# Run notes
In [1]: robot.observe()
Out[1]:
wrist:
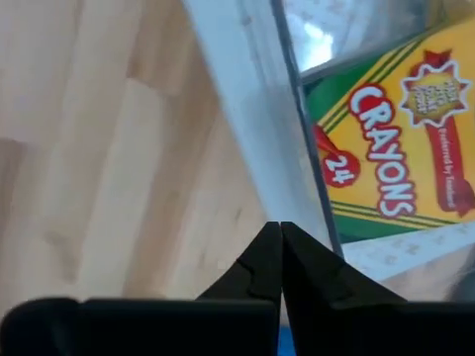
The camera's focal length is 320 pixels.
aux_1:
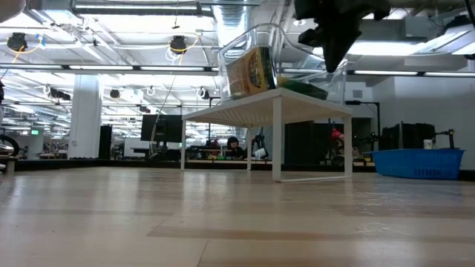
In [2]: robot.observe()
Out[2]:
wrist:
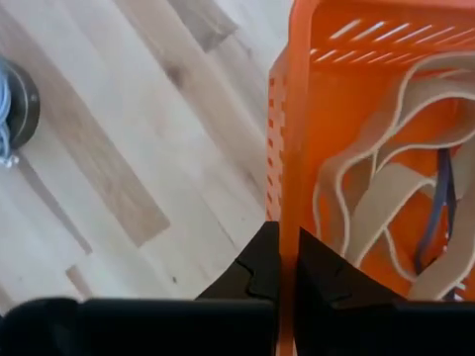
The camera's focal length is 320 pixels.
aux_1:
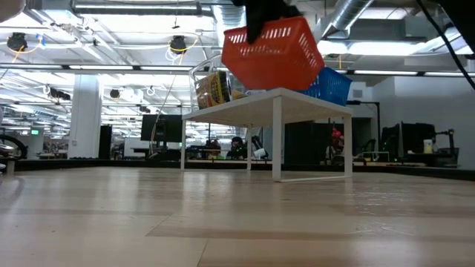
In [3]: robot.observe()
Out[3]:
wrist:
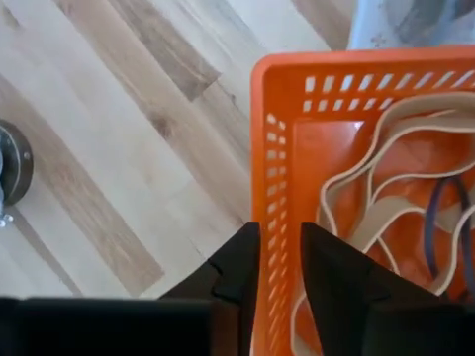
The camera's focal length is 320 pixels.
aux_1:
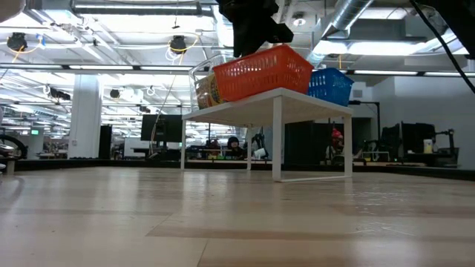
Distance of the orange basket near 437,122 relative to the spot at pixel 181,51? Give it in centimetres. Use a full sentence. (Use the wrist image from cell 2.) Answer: The distance from the spot at pixel 181,51 to the orange basket near 437,122 is 24.1 cm.
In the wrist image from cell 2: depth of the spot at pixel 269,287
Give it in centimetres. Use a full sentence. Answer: The estimated depth of the spot at pixel 269,287 from the camera is 6.2 cm.
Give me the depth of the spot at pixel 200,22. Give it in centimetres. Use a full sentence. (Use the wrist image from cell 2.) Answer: Seen from the camera, the spot at pixel 200,22 lies at a depth of 31.5 cm.
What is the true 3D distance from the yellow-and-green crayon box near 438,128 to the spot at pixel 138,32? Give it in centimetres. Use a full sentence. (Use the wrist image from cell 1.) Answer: The actual distance between the yellow-and-green crayon box near 438,128 and the spot at pixel 138,32 is close to 23.5 cm.
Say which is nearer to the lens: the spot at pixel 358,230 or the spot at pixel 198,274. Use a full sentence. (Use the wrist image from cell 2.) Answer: When the spot at pixel 358,230 and the spot at pixel 198,274 are compared by distance to the camera, the closer is the spot at pixel 358,230.
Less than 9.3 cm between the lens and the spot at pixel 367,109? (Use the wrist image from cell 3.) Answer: Nope
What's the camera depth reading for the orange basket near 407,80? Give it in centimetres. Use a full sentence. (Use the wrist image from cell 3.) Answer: Seen from the camera, the orange basket near 407,80 lies at a depth of 11.9 cm.
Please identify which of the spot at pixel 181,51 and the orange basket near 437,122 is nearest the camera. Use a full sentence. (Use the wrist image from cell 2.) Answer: Of the spot at pixel 181,51 and the orange basket near 437,122, nearest the camera position is the orange basket near 437,122.
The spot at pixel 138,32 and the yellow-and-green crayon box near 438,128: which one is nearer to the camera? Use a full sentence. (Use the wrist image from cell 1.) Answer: The spot at pixel 138,32 and the yellow-and-green crayon box near 438,128 differ in depth, and the closer of them is the yellow-and-green crayon box near 438,128.
